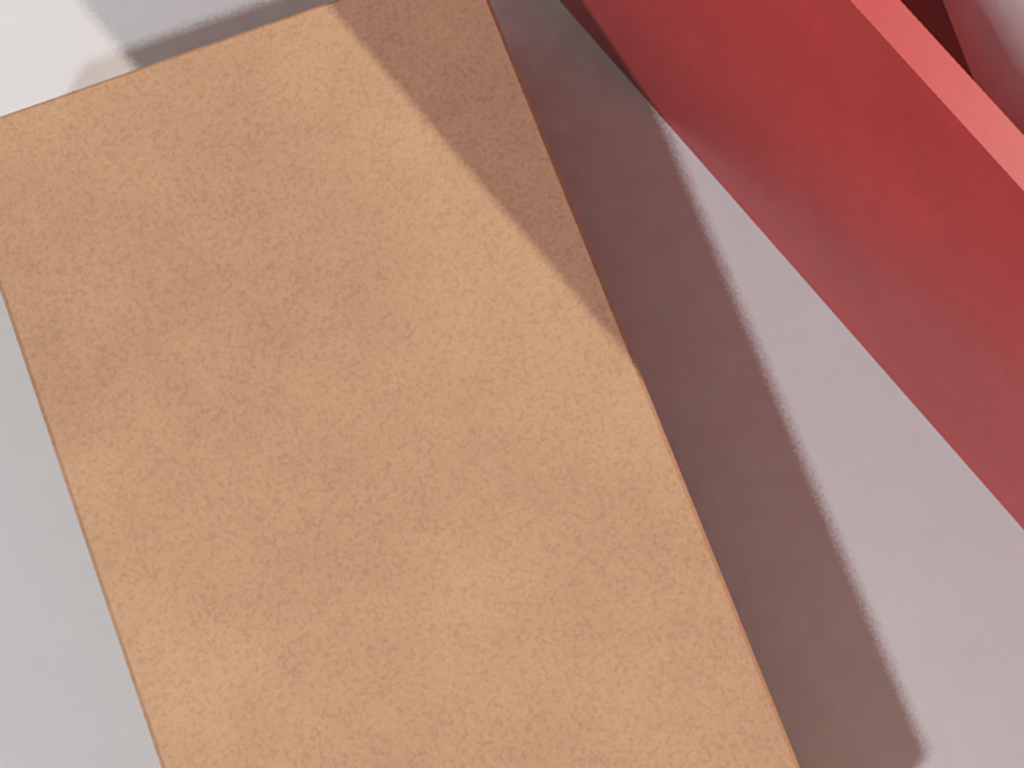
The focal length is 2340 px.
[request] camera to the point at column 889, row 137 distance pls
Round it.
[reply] about 39 centimeters
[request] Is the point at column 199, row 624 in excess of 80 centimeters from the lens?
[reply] no
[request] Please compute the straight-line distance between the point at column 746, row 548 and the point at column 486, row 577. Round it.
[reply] about 7 centimeters
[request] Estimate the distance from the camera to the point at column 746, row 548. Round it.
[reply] about 47 centimeters
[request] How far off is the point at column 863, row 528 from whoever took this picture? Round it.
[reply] about 47 centimeters
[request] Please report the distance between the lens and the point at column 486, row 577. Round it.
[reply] about 42 centimeters
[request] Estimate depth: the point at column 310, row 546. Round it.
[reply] about 42 centimeters
